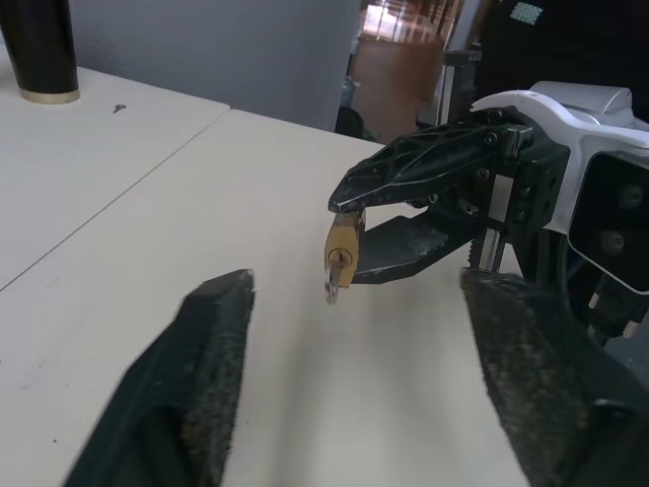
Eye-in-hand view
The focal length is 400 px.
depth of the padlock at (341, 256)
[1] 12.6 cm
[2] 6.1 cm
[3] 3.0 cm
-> 1
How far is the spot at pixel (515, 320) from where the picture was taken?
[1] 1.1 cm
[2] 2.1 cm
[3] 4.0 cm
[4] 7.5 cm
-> 4
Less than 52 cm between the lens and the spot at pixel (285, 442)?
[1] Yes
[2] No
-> 1
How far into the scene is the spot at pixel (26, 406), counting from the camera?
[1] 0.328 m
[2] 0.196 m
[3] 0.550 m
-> 2
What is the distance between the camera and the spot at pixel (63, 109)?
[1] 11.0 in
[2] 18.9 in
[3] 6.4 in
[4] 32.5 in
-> 2
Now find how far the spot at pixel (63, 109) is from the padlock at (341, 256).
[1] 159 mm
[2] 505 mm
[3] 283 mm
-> 2
